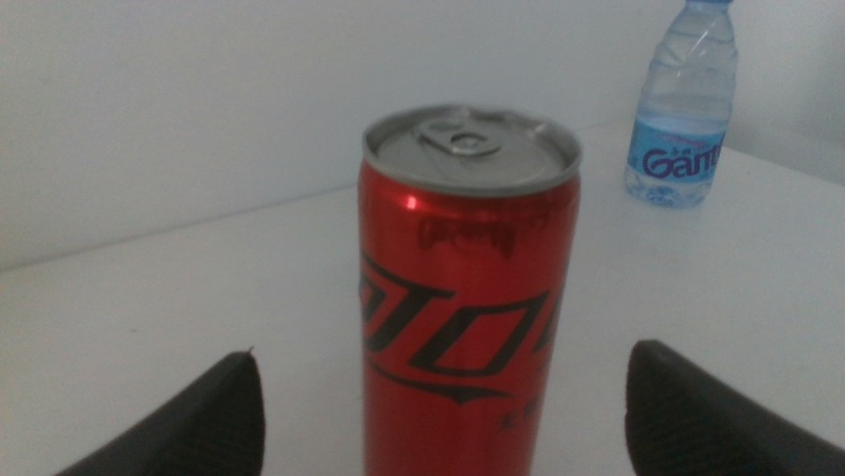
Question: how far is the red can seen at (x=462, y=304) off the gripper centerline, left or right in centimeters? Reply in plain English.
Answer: Laterally, the red can seen at (x=462, y=304) lies away from the gripper tips by 0.6 cm right.

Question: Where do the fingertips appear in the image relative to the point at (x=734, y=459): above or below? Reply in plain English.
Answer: The fingertips appear above the point at (x=734, y=459) in the image.

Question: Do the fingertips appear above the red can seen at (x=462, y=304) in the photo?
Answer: No.

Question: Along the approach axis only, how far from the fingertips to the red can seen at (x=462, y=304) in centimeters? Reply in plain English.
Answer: The axial distance from the jaws to the red can seen at (x=462, y=304) is 4.5 cm.

